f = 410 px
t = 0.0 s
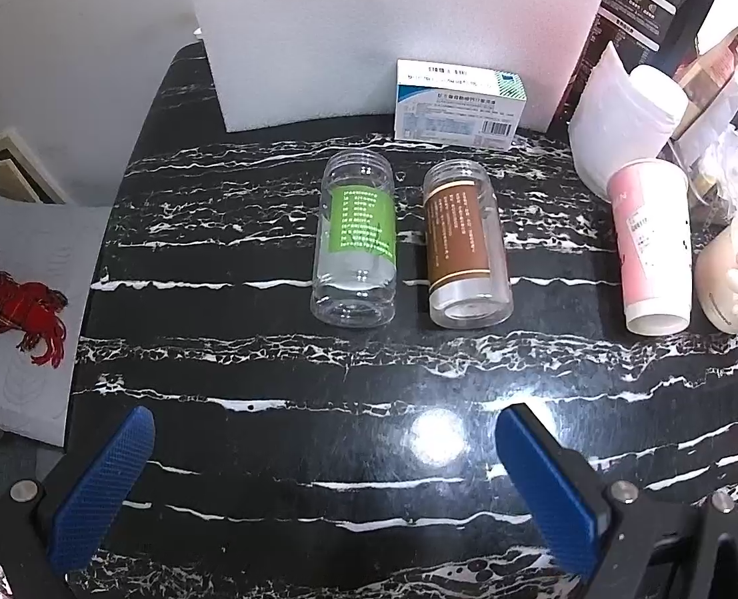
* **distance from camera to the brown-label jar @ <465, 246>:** 27.6 centimetres.
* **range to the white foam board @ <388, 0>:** 27.8 centimetres.
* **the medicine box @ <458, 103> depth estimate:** 34.2 centimetres.
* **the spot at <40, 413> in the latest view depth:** 53.8 centimetres.
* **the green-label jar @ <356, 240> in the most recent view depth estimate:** 27.7 centimetres.
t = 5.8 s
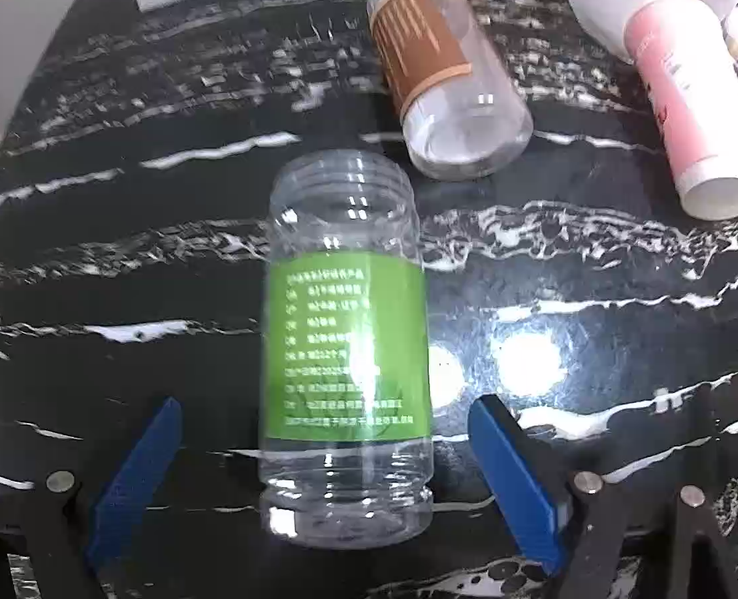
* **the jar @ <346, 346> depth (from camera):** 12.0 centimetres.
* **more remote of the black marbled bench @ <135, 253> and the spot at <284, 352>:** The black marbled bench @ <135, 253>.
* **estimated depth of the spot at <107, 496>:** 6.5 centimetres.
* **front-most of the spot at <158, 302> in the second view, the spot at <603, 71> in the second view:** The spot at <158, 302> in the second view.
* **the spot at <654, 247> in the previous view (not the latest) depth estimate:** 27.8 centimetres.
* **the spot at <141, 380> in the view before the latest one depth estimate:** 29.1 centimetres.
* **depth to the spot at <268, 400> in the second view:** 12.4 centimetres.
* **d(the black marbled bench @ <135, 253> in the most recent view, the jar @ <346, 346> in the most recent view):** 13.9 centimetres.
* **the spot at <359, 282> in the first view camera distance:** 27.4 centimetres.
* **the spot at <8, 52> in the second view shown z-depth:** 38.7 centimetres.
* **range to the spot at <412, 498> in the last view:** 11.7 centimetres.
